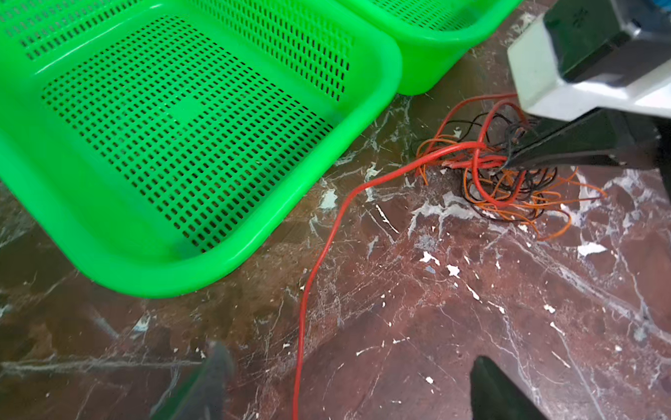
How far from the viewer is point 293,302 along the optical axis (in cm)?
27.6

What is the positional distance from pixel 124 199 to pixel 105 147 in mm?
63

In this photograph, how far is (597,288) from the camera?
28.6 centimetres

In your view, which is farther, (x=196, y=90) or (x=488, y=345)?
(x=196, y=90)

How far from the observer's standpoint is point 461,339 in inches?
10.53

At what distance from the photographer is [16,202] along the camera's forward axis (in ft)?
0.997

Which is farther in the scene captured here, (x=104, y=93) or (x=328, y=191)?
(x=104, y=93)

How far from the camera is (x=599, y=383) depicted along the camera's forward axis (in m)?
0.257

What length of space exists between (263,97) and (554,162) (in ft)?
0.904

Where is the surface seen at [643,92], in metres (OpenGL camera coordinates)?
(0.112, 0.040, -0.116)

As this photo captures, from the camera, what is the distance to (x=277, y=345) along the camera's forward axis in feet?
0.861

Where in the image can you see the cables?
(498, 182)

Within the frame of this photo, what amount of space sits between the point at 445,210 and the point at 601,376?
6.49 inches

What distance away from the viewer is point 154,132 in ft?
1.089

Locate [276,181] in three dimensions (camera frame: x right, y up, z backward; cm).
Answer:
(-5.5, 2.6, -31.4)

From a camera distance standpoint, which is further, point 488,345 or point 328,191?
point 328,191

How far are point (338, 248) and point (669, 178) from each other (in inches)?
8.57

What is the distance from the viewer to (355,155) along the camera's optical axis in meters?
0.337
